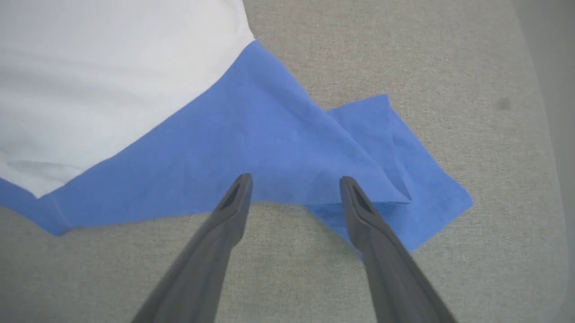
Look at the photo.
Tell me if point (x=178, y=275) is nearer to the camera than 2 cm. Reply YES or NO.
NO
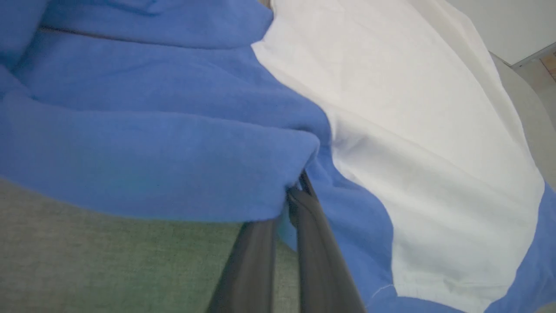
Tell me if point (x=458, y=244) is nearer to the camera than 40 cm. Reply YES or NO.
YES
